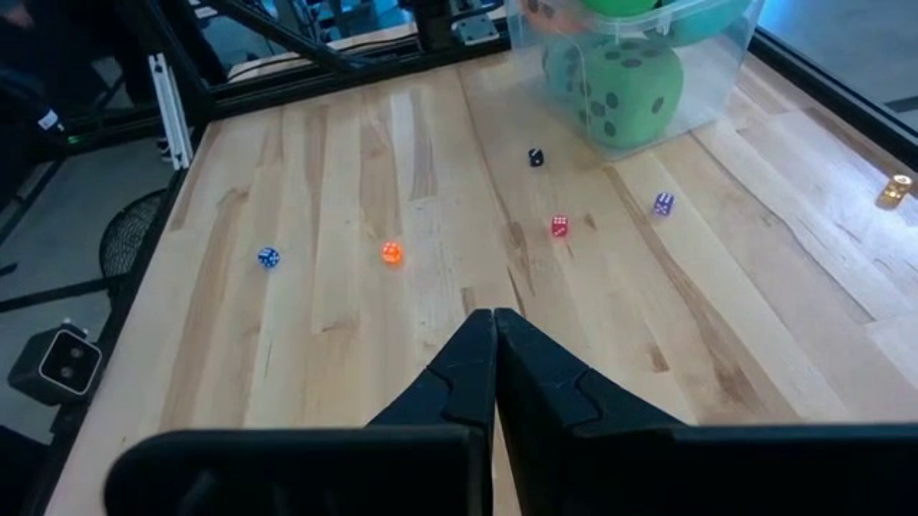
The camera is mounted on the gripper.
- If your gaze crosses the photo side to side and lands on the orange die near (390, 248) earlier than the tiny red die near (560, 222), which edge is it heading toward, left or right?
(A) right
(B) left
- A
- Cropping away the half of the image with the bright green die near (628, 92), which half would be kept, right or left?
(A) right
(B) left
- B
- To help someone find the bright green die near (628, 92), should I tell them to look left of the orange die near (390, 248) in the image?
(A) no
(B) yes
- A
